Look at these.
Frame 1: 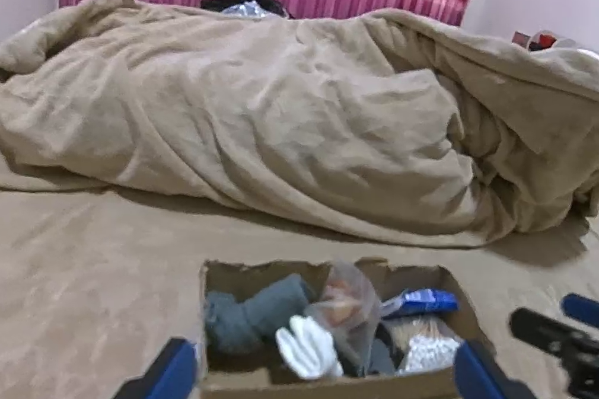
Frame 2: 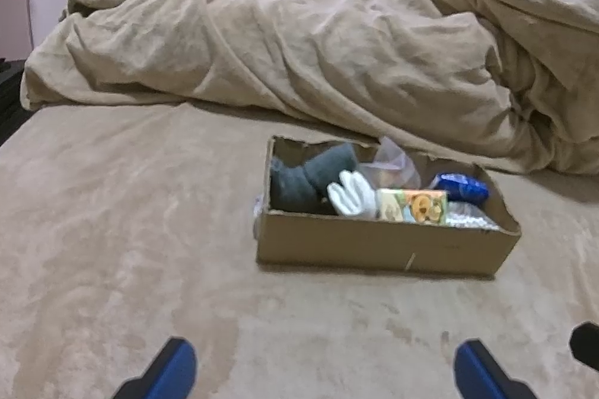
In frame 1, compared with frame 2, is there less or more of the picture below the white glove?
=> less
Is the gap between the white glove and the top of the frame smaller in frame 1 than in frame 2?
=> no
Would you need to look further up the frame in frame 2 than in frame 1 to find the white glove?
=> yes
